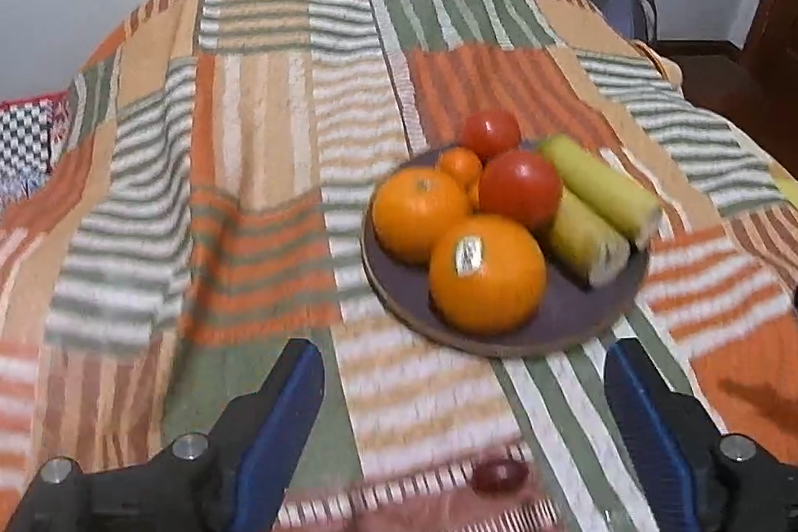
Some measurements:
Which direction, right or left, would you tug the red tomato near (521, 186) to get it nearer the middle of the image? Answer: Left
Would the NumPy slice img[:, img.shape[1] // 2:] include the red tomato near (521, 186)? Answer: Yes
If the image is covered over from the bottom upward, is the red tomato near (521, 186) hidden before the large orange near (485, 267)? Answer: No
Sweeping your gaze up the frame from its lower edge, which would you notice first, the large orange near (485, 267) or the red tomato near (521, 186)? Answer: The large orange
